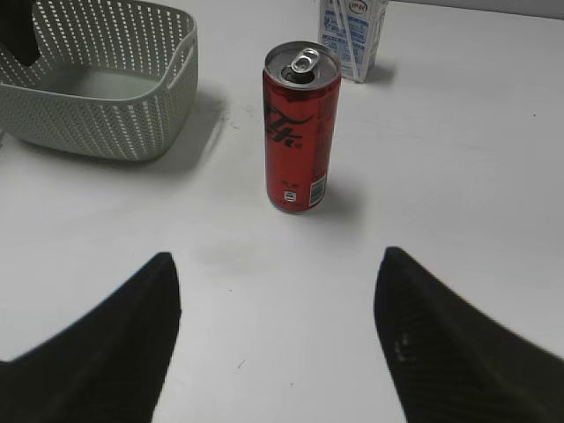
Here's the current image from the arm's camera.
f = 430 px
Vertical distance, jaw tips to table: 20.8 cm
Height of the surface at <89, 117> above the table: 7.2 cm
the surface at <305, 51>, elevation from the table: 14.6 cm
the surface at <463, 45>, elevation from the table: 0.0 cm
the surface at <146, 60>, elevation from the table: 2.7 cm
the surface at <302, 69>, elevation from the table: 14.2 cm
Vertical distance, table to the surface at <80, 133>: 5.0 cm
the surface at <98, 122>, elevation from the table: 6.7 cm
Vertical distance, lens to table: 31.9 cm
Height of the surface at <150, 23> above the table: 7.3 cm
